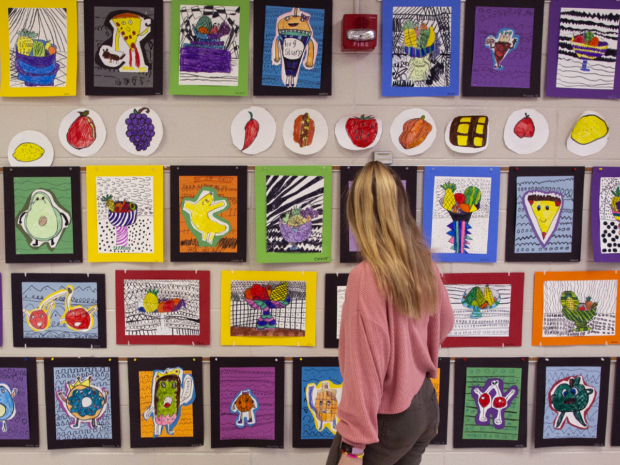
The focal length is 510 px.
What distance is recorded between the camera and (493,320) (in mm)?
2159

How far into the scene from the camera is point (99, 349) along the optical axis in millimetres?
1944

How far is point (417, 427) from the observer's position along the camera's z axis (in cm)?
146

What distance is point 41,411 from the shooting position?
194 cm

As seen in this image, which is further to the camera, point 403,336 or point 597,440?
point 597,440

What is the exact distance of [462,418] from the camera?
2185 mm

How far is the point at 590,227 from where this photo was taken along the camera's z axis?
2.18 m

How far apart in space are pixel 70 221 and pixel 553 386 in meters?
2.04

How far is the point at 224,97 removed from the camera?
1.93 m

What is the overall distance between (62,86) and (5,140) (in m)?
0.31

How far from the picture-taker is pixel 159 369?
1.98m

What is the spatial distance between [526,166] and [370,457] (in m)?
1.29

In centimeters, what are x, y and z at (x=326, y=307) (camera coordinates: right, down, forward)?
(6, 30, 204)

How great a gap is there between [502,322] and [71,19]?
81.0 inches

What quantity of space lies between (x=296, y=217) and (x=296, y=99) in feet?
1.49

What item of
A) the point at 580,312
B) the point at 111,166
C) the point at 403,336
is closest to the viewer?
the point at 403,336

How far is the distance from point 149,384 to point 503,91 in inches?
70.7

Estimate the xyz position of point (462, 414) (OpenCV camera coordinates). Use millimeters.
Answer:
(610, 743, 2183)

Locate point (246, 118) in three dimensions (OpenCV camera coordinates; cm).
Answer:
(-25, -44, 193)

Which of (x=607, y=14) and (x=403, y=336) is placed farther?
(x=607, y=14)

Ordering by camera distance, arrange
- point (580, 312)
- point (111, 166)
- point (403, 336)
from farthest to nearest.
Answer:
point (580, 312), point (111, 166), point (403, 336)

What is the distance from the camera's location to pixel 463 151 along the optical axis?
2060 millimetres

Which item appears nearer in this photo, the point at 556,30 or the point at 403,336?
the point at 403,336
